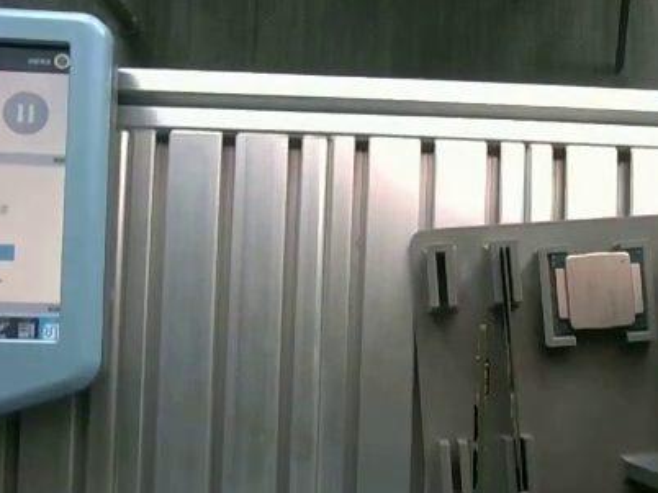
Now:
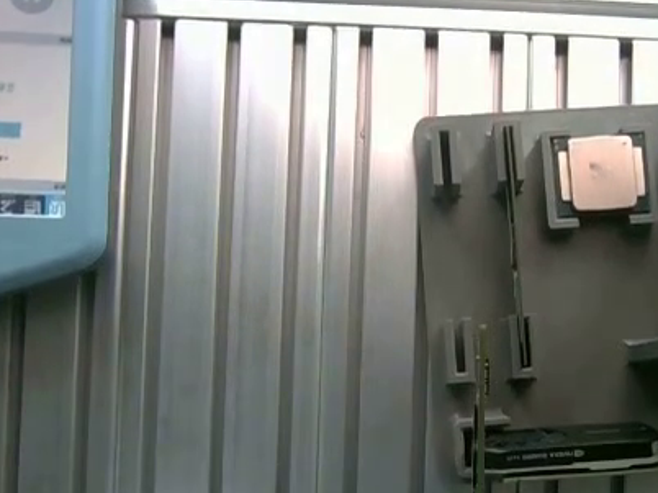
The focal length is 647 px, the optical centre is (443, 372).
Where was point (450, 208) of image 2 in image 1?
[447, 322]
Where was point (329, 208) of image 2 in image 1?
[325, 319]
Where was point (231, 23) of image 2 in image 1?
[226, 133]
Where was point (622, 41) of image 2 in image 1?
[620, 149]
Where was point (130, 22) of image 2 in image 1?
[124, 133]
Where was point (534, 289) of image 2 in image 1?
[531, 405]
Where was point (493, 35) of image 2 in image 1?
[490, 143]
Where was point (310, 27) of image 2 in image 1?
[305, 136]
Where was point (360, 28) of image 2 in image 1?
[356, 137]
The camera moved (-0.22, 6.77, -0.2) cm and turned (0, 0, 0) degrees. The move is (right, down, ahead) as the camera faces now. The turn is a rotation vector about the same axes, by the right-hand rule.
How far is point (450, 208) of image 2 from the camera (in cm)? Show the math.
Same point in image 1: (447, 322)
Lens distortion: small
Corrected for the turn = (447, 322) rotated by (0, 0, 0) degrees = (447, 322)
Parallax in y = 322 − 208 = 114 px
Pixels from centre = 322 − 372 = -50 px
Depth = (focal length × move down − pixels from centre × move ahead) ÷ parallax = (647 × 6.77 − (-50) × (-0.2)) ÷ 114 = (4380.19 − 10) ÷ 114 = 4370.19 ÷ 114 = 38.3 cm
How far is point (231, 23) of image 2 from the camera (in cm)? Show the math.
Same point in image 1: (226, 133)
Lens distortion: small
Corrected for the turn = (226, 133) rotated by (0, 0, 0) degrees = (226, 133)
Parallax in y = 133 − 23 = 110 px
Pixels from centre = 133 − 372 = -239 px
Depth = (focal length × move down − pixels from centre × move ahead) ÷ parallax = (647 × 6.77 − (-239) × (-0.2)) ÷ 110 = (4380.19 − 47.8) ÷ 110 = 4332.39 ÷ 110 = 39.4 cm
